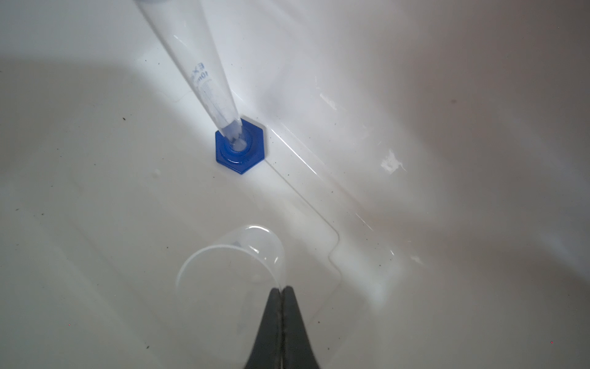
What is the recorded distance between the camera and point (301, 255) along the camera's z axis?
0.161 metres

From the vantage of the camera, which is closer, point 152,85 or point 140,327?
point 140,327

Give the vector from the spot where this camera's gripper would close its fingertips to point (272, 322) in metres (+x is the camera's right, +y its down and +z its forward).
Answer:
(-0.002, -0.005, -0.023)

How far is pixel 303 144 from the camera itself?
0.172 m

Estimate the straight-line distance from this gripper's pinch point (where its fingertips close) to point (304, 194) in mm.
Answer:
85

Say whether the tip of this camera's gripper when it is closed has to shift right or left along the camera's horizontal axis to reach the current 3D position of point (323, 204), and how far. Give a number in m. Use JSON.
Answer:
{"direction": "right", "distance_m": 0.035}

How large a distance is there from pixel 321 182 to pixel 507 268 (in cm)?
16.5

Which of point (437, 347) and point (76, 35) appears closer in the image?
point (437, 347)

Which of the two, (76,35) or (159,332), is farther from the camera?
(76,35)

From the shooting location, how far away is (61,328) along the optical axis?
15.3cm

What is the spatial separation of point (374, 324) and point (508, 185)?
0.528 feet

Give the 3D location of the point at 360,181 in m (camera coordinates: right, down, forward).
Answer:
(0.066, 0.000, 0.170)

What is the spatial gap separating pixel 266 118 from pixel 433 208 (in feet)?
0.513

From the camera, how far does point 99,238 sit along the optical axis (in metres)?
0.160

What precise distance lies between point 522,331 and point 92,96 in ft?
1.267

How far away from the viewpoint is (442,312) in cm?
16.1

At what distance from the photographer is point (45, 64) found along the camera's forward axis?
6.91 inches

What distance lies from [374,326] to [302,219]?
0.093 meters

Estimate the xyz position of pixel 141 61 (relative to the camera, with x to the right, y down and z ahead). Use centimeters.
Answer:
(-11.8, -9.6, 17.6)

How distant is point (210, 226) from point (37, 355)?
15.0 cm

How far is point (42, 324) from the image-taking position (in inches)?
6.01

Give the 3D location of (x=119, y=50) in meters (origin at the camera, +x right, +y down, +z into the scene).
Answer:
(-0.139, -0.106, 0.178)

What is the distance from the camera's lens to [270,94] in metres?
0.176

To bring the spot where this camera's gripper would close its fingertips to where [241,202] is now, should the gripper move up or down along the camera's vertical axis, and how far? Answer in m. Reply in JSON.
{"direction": "up", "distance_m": 0.034}

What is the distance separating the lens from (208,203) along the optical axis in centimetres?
16.5
